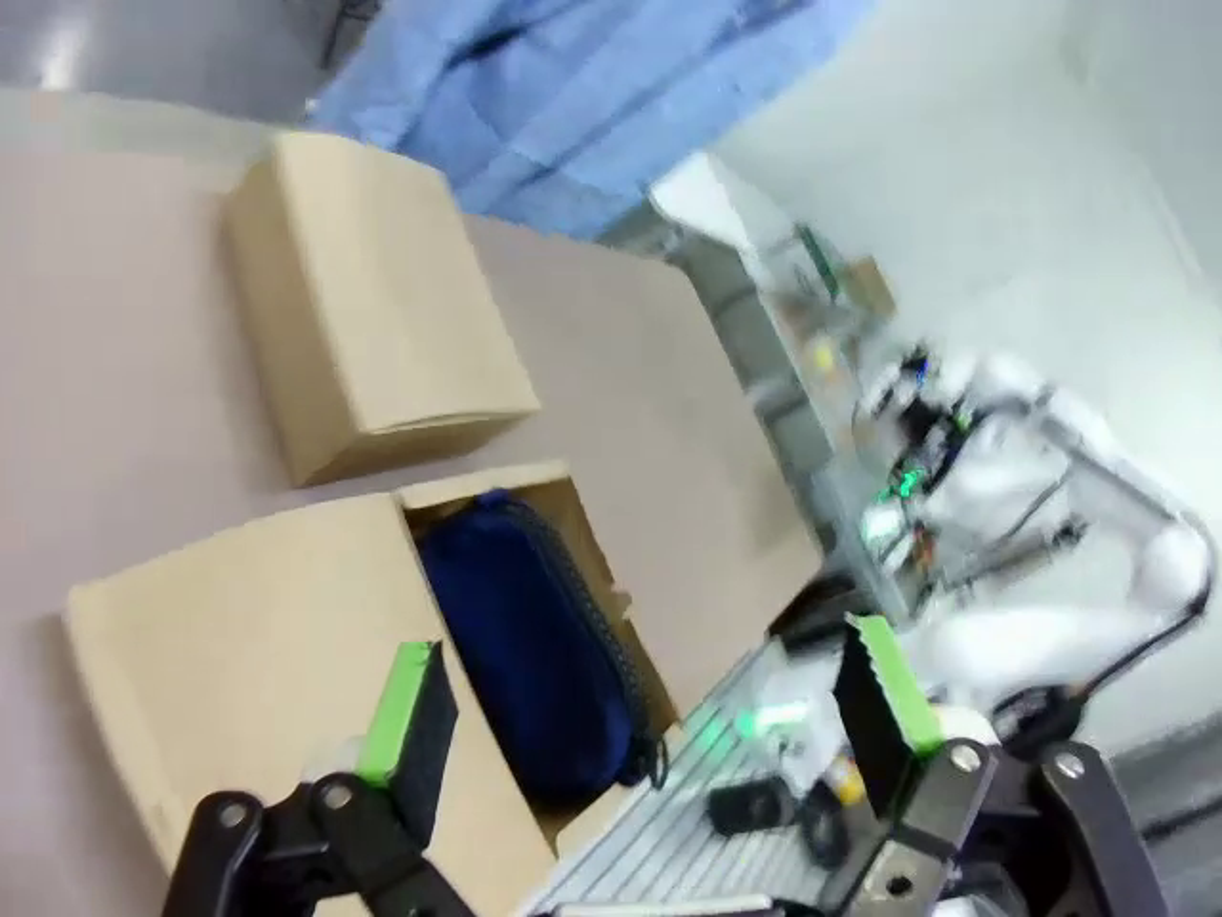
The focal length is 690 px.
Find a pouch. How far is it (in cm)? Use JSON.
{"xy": [526, 640], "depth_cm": 44.0}
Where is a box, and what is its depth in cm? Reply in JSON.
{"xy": [251, 652], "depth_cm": 29.3}
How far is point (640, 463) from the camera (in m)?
0.805
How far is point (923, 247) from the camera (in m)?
2.953
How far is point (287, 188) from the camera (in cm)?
40.8
